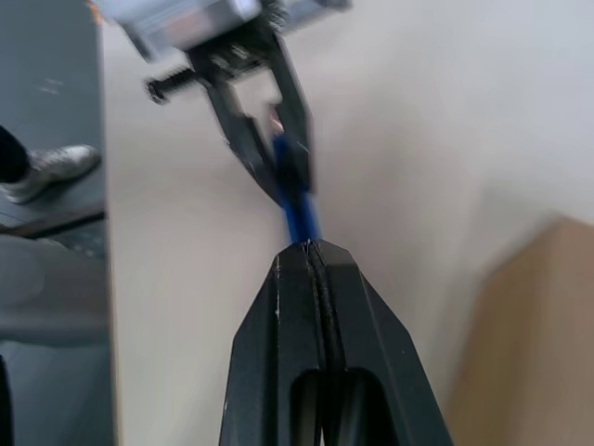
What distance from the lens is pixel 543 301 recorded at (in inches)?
4.92

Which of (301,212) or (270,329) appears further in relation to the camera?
(301,212)

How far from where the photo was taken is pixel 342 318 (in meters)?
0.064

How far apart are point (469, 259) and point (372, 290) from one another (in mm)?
136

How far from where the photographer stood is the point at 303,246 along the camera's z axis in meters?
0.086

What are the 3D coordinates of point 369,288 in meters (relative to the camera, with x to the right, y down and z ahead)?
(0.015, 0.013, 0.073)

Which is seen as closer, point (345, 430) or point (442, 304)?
point (345, 430)

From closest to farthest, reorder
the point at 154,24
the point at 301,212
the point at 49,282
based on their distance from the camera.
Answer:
the point at 154,24 → the point at 301,212 → the point at 49,282

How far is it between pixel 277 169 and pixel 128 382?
116 mm

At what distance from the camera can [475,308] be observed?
0.568 ft

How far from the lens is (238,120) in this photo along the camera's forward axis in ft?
0.526

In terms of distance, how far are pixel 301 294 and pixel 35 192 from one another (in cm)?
114.4

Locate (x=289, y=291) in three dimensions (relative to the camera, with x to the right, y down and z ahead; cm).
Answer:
(0.0, 1.3, 6.9)

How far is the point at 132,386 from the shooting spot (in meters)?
0.162

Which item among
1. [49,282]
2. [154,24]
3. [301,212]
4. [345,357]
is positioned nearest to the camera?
[345,357]

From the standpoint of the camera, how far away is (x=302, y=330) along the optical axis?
0.062 meters

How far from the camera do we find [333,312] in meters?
0.065

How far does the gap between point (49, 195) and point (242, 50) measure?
105.8cm

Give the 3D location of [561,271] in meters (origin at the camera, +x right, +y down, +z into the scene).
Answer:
(0.092, 0.017, 0.125)

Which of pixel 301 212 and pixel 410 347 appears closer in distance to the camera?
pixel 410 347

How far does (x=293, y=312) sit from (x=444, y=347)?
0.430ft

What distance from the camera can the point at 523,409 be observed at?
0.109m

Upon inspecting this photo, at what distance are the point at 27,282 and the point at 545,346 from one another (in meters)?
0.391
